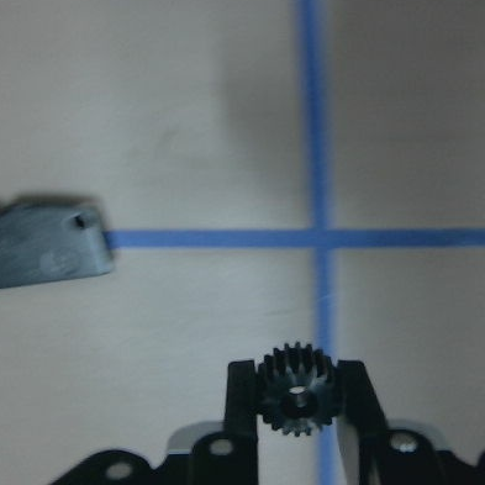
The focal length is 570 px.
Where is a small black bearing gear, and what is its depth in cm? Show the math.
Position in the image: (299, 389)
Endpoints: (297, 343), (300, 433)
Size in the image = √((300 − 297)² + (433 − 343)²) = 90 px
Physical size ≈ 2.3 cm
Depth = focal length × physical size / size in the image = 570 × 2.3 / 90 = 14.6 cm
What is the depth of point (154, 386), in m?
0.31
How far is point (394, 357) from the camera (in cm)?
29.9
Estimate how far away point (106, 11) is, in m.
0.25
